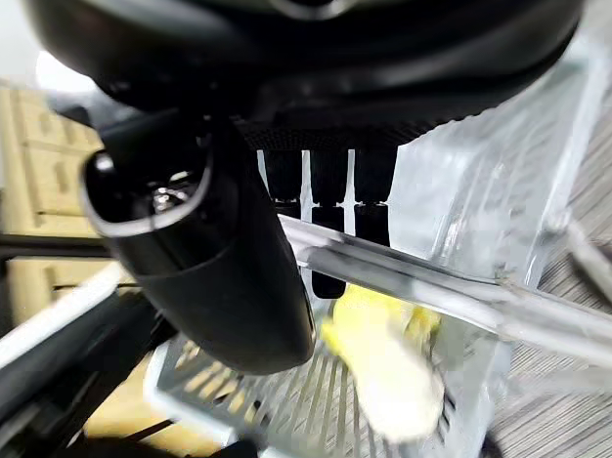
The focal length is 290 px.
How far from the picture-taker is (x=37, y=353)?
13.5 centimetres

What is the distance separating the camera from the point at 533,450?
1.644ft

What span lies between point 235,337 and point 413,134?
0.072 m

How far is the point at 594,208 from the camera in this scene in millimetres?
491

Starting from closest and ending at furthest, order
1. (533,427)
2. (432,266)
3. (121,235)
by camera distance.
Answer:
(121,235) → (432,266) → (533,427)

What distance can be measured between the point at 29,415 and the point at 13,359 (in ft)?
0.097

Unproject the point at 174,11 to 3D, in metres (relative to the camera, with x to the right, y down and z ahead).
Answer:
(-0.017, -0.028, 0.038)

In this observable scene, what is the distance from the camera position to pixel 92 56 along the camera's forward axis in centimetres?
4.3

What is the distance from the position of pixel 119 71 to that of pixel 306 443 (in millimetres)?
313

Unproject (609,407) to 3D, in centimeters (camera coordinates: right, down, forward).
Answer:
(48.8, 28.8, 45.3)

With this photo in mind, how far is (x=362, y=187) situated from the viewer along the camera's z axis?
0.449 feet

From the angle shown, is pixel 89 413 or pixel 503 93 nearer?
pixel 503 93

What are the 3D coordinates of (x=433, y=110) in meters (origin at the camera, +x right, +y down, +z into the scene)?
(0.025, -0.023, 0.058)

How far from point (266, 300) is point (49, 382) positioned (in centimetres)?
15.0

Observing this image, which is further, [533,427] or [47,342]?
[533,427]

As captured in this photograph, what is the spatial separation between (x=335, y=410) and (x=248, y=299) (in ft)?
0.989

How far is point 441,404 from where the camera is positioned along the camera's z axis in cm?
26.0

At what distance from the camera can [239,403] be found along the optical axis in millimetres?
283

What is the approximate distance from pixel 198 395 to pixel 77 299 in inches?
6.83

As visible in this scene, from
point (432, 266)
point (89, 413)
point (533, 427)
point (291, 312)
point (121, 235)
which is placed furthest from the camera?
point (533, 427)

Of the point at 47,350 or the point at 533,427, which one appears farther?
the point at 533,427

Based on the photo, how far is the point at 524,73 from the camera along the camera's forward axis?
0.052 metres

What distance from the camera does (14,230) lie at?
2.927 feet
